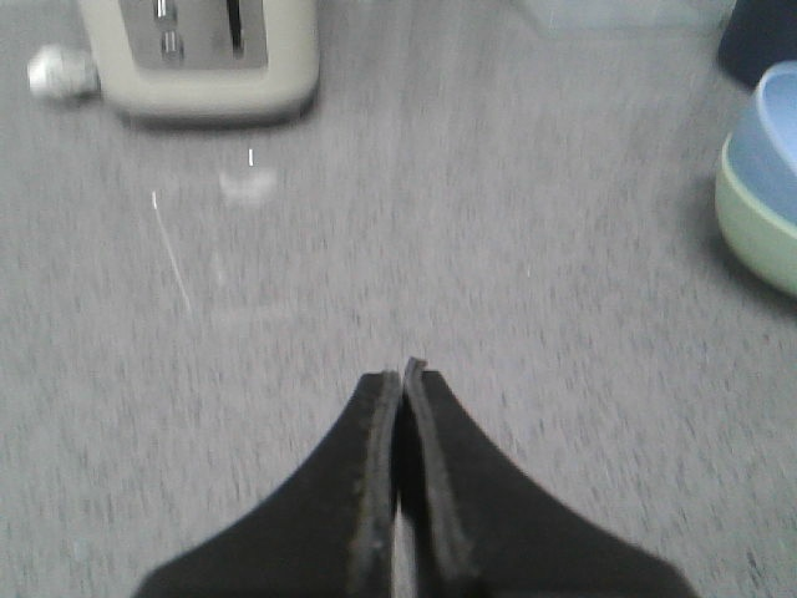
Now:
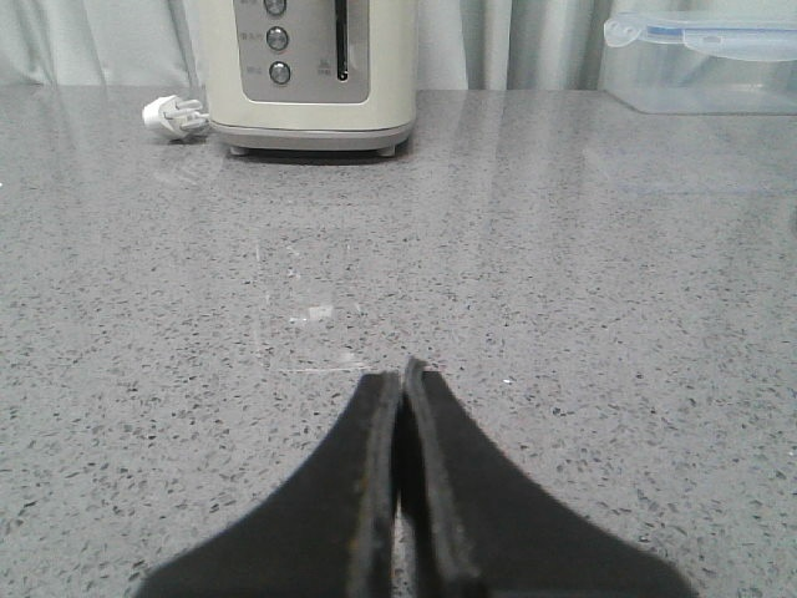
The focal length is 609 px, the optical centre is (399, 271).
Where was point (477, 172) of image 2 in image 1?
[382, 136]
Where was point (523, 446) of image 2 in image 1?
hidden
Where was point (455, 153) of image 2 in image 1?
[360, 106]
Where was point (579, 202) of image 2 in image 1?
[475, 176]
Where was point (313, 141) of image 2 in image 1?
[216, 112]
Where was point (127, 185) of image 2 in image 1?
[28, 174]
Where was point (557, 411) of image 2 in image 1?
hidden
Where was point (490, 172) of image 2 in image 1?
[394, 135]
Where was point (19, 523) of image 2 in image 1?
out of view
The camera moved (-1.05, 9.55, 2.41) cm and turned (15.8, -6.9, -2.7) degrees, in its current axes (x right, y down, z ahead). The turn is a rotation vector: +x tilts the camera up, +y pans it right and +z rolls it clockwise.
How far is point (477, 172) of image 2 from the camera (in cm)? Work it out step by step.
Same point in image 1: (382, 136)
Lens distortion: small
With the camera's turn undone = (382, 136) rotated by (-15.8, 6.9, 2.7) degrees = (458, 307)
Shift in y = 307 - 172 = 135 px
Pixels from centre = 307 - 271 = 36 px
Depth = (focal length · move down - pixels from centre · move ahead) / shift = (609 · 9.55 - 36 · 2.41) / 135 = (5815.95 - 86.76) / 135 = 5729.19 / 135 = 42.4 cm
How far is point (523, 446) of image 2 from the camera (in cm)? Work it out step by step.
Same point in image 1: hidden, so can't triangulate
Depth ≈ 19.6 cm
